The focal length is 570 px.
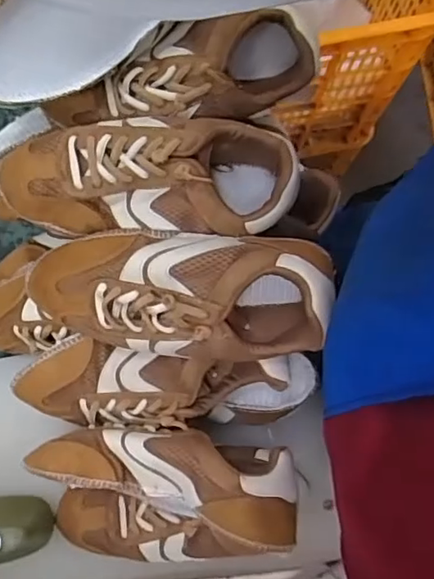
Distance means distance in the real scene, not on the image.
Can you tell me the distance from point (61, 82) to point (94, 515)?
1.230 ft

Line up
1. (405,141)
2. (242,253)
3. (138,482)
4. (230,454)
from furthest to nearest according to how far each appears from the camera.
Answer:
(405,141)
(230,454)
(138,482)
(242,253)

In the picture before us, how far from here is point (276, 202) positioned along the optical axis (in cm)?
41.9

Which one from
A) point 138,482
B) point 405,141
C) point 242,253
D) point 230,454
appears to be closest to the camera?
point 242,253

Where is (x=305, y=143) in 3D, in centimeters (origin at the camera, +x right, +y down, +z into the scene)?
(17.0, -28.3, 112.5)

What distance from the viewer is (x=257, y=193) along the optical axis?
0.47 m

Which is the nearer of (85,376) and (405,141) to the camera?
(85,376)

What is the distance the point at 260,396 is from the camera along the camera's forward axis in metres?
0.51

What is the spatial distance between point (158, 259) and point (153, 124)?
0.320ft

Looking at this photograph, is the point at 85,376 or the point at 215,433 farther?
the point at 215,433

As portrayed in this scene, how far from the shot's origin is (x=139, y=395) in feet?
1.52

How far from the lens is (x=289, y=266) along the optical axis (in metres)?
0.39

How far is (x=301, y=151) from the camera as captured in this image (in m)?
1.14

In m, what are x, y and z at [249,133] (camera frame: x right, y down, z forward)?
(0.024, -0.116, 0.430)

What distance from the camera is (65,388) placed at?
1.529ft

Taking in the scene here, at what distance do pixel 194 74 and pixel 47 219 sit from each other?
0.518ft

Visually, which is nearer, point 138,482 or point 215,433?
point 138,482

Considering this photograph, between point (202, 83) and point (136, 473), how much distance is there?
30.3 cm

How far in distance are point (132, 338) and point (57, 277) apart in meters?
0.07

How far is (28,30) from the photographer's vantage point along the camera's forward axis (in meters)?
0.37

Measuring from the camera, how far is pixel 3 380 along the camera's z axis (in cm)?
55.6

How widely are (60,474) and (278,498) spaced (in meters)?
0.17

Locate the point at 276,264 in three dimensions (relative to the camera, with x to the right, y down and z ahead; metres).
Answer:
(0.040, -0.017, 0.391)
